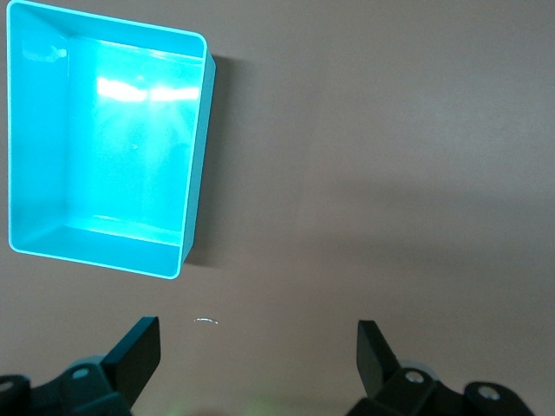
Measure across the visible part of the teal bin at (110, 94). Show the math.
Actual size ~ 32.2 cm
Opposite edges: (82, 262), (113, 18)
Size in the image = sqrt((113 - 82)**2 + (262 - 18)**2) = 246 px
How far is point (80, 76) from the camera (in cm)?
50.5
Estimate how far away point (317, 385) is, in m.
0.62
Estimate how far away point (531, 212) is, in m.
0.54
